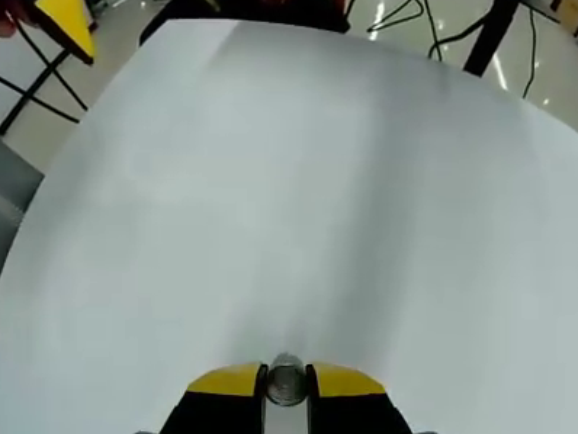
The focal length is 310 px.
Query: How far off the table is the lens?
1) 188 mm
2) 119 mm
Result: 1)
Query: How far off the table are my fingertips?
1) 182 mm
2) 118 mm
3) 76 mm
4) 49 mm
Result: 4)
